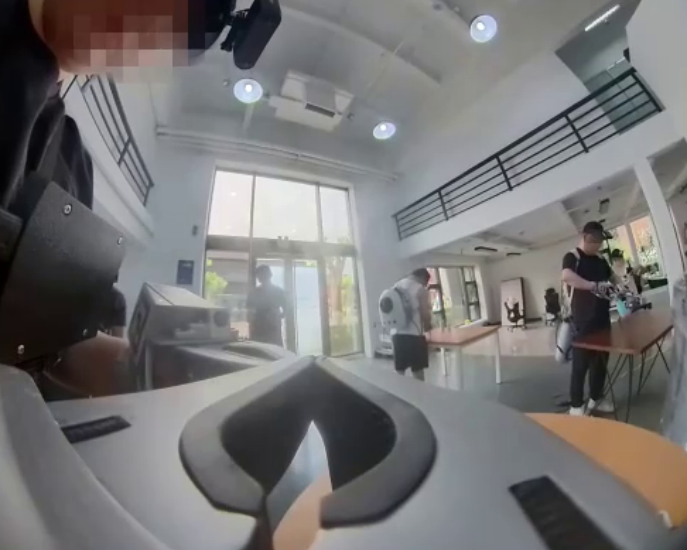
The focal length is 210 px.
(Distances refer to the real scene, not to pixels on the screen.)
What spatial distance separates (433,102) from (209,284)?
749.2 centimetres

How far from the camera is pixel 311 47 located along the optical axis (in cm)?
297.3

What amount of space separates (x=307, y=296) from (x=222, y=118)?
504.9 cm

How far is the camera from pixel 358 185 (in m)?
6.225

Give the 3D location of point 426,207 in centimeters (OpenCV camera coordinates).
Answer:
(232.8, -182.8, 559.5)

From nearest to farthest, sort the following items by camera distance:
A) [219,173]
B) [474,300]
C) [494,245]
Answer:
[219,173]
[494,245]
[474,300]

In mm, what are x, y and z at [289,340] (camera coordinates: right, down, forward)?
(-1245, 1545, 4855)

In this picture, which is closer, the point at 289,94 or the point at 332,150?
the point at 289,94

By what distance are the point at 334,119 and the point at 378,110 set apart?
172.9 centimetres

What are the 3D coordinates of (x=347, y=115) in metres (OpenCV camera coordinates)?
(0.200, -4.445, 4.997)

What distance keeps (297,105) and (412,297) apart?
445.3 cm

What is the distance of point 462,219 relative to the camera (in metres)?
4.632

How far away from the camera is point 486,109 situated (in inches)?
141.63

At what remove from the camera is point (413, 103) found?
15.853 feet

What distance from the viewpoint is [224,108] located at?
377.2 cm

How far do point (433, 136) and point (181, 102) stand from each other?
666.2cm

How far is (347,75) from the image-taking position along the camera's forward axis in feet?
12.531

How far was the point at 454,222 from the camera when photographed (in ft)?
15.857

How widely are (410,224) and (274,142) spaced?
4.432m

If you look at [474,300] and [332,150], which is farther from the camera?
[474,300]

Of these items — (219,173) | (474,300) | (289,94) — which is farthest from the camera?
(474,300)

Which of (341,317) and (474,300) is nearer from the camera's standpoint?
(341,317)

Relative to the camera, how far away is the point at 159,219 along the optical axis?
330.7 cm
